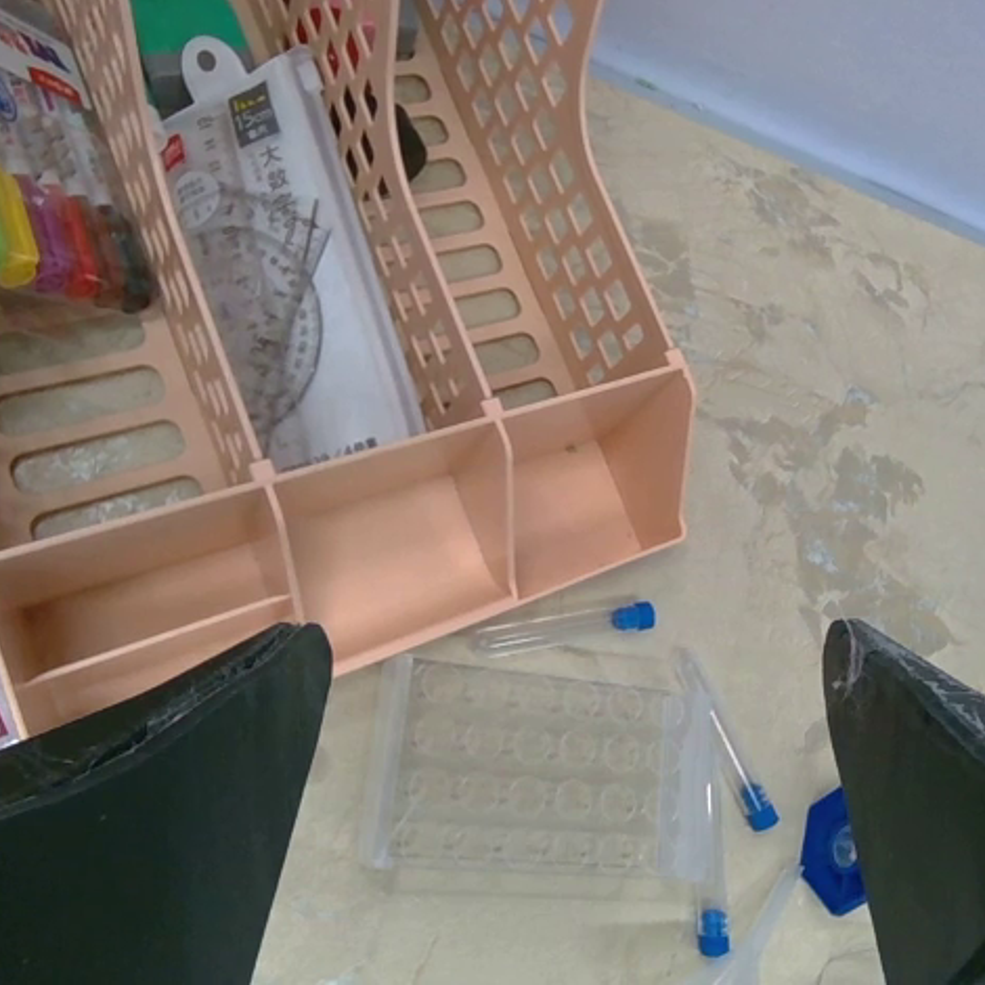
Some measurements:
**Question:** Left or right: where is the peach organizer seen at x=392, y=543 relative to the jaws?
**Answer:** Left.

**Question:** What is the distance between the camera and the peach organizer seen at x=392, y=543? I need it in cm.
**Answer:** About 35.0 centimeters.

